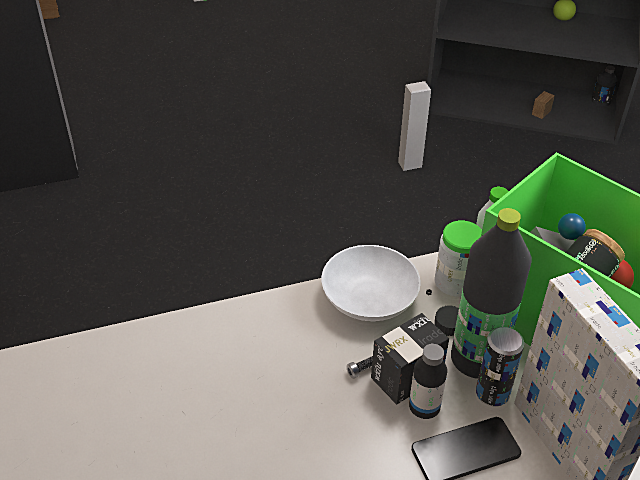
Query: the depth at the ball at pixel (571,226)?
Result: 1.33 meters.
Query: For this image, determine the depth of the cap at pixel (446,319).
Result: 1.40 meters.
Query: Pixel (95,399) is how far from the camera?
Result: 1.31 meters.
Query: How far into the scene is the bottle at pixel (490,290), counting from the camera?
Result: 1.20 meters.
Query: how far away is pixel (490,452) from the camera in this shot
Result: 1.24 meters.
